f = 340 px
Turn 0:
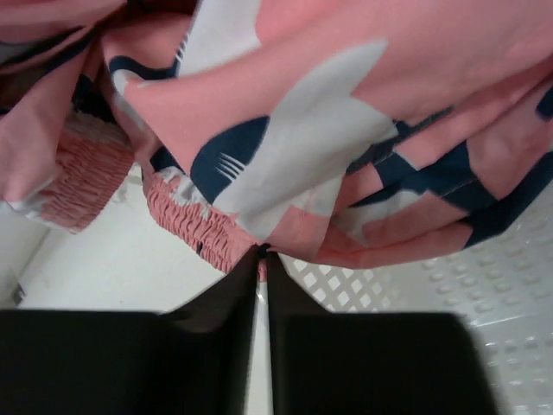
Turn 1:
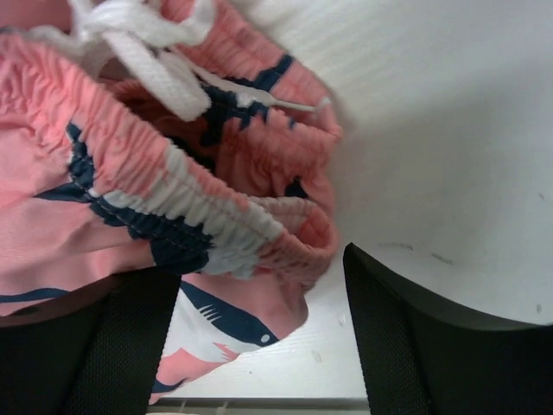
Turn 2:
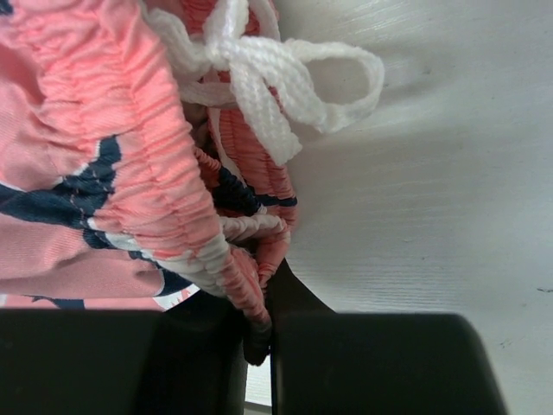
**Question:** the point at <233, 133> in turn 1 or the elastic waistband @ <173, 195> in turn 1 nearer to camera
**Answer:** The elastic waistband @ <173, 195> in turn 1

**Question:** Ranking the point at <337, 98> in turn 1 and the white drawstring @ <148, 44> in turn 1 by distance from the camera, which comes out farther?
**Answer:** The point at <337, 98> in turn 1

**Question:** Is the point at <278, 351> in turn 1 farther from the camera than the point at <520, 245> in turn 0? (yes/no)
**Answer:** Yes

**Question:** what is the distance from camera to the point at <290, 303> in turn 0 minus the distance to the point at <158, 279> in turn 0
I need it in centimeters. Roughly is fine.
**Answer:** -34 centimetres

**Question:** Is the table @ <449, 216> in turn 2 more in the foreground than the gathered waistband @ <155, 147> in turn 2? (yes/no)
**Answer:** No

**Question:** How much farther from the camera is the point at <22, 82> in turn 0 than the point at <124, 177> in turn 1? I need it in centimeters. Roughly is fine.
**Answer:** 5 centimetres

